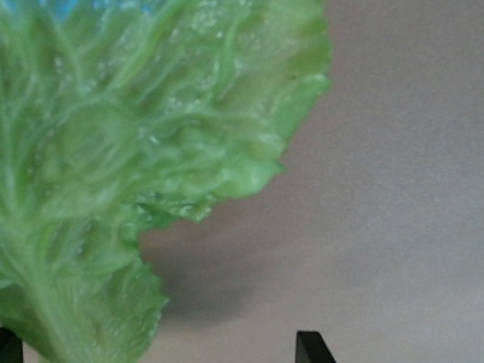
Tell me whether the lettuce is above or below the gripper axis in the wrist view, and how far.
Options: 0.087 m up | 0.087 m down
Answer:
0.087 m up
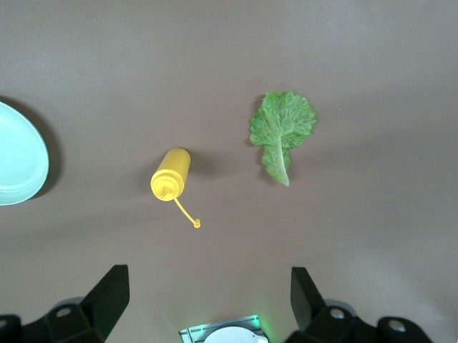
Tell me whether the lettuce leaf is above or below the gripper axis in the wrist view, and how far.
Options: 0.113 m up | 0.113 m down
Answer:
0.113 m up
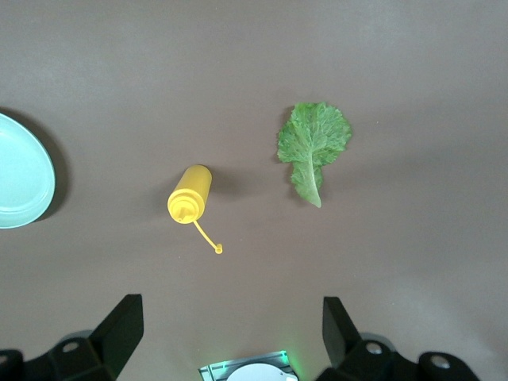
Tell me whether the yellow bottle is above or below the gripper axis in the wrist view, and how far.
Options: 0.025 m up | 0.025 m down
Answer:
0.025 m up
